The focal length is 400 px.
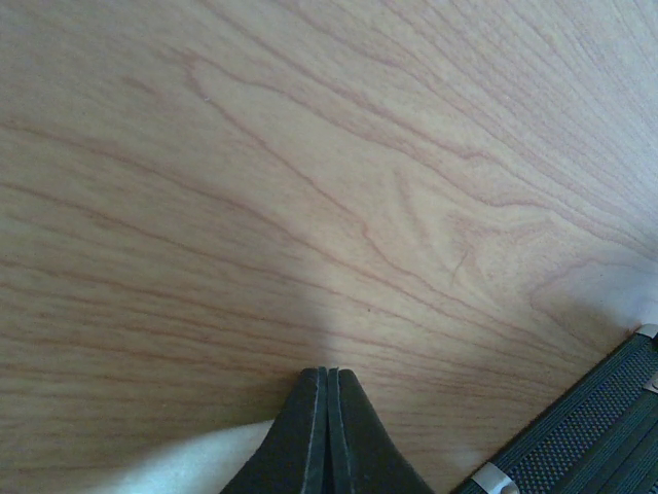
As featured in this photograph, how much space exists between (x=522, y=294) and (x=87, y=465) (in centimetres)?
13.9

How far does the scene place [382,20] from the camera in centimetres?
8.9

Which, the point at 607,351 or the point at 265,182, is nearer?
the point at 265,182

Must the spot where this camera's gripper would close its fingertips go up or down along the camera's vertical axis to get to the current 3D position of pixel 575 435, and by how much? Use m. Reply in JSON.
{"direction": "down", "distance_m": 0.043}

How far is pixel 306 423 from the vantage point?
67mm

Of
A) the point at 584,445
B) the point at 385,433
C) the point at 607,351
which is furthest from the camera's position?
the point at 607,351

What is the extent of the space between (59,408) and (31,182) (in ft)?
0.128

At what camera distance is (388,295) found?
0.356 ft

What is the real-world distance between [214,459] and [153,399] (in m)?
0.022

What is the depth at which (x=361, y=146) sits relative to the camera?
0.093 m

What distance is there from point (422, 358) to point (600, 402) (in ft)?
0.384

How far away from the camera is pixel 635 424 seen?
0.558ft

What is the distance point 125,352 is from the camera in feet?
0.243

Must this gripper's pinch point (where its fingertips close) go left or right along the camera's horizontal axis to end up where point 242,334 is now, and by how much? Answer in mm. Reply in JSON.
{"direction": "left", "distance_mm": 19}

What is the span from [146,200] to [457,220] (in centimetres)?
8.4

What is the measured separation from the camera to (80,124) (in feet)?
0.207

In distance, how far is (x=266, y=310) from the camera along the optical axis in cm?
8.9

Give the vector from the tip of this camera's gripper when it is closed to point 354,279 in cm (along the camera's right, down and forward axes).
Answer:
(0.7, -2.7, 0.5)

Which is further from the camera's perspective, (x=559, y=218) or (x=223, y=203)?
(x=559, y=218)

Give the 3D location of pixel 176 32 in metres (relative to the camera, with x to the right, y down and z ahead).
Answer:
(-0.025, -0.037, 0.067)

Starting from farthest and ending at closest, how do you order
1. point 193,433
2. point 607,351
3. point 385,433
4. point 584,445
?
point 607,351, point 584,445, point 193,433, point 385,433

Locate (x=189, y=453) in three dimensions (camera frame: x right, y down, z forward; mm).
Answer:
(-29, 44, 86)

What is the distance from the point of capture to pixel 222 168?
0.252ft

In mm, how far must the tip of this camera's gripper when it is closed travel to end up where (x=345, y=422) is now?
29

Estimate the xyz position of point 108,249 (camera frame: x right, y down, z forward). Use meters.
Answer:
(-0.037, 0.000, 0.069)

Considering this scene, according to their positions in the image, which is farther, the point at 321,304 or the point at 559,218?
the point at 559,218
